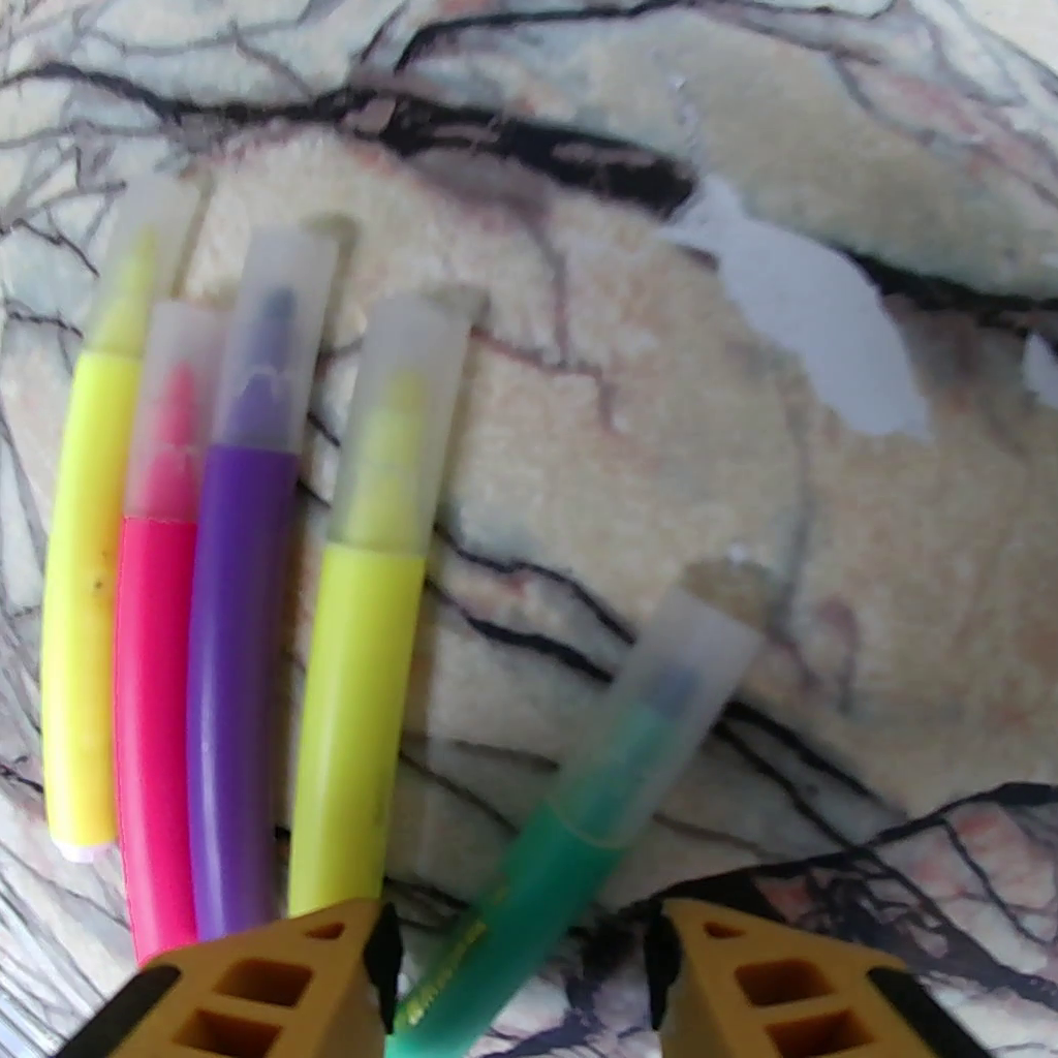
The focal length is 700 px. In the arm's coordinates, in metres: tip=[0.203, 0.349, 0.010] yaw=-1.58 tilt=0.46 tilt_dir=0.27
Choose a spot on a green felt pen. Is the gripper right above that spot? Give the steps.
Green felt pen: pixel (540, 878)
Spot straight below the gripper: (544, 875)
Offset right in the picture ≈ 0.000 m
Offset up in the picture ≈ 0.000 m
Picture right, in the arm's axes = (cos(yaw), sin(yaw)) = (cos(-1.58), sin(-1.58)) = (-0.009, -1.000)
Picture up, in the arm's axes = (-sin(yaw), cos(yaw)) = (1.000, -0.009)
Move = offset right × picture right + offset up × picture up = 0.000 × (-0.009, -1.000) + 0.000 × (1.000, -0.009) = (0.000, 0.000) m
Target = tip + move = (0.203, 0.349) + (0.000, 0.000) = (0.203, 0.349) m
Length of the move = √(0.000² + 0.000²) = 0.000 m
Lined up (within 0.02 m)? 0.000 < 0.02, so yes
